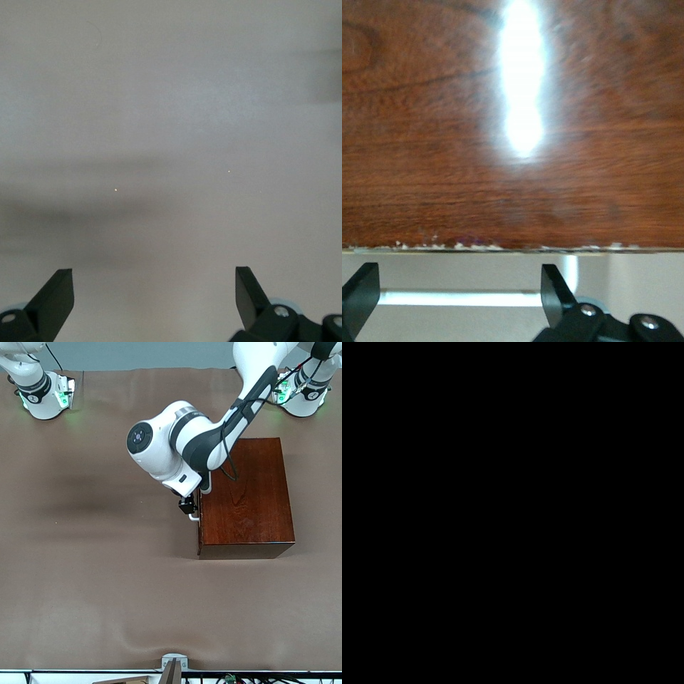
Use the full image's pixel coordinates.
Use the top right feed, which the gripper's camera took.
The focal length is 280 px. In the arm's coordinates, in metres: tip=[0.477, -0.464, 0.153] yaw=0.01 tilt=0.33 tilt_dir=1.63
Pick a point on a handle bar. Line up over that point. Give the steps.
Handle bar: pixel (460, 298)
Spot straight below the gripper: (472, 260)
Offset right in the picture ≈ 0.000 m
Offset up in the picture ≈ -0.013 m
Picture right, in the arm's axes = (cos(yaw), sin(yaw)) = (cos(0.01), sin(0.01)) = (1.000, 0.010)
Picture up, in the arm's axes = (-sin(yaw), cos(yaw)) = (-0.010, 1.000)
Move = offset right * picture right + offset up * picture up = 0.000 * (1.000, 0.010) + (-0.013) * (-0.010, 1.000) = (0.000, -0.013) m
Target = tip + move = (0.477, -0.464) + (0.000, -0.013) = (0.477, -0.477) m
Length of the move = sqrt(0.000^2 + (-0.013)^2) = 0.013 m
Lined up already (within 0.02 m)? 0.013 < 0.02, so yes
